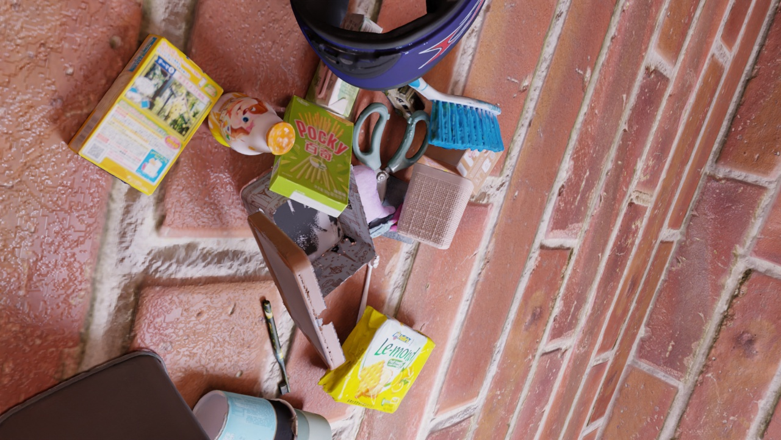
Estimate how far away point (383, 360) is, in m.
0.94
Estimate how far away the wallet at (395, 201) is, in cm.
92.4
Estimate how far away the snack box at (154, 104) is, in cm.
56.9
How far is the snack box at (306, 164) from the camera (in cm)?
65.8
